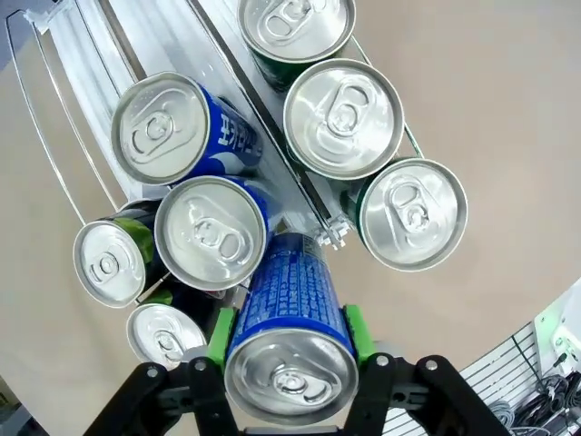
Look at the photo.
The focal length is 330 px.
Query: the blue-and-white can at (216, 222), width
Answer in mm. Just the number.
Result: 52
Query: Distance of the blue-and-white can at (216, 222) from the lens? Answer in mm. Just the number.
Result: 141
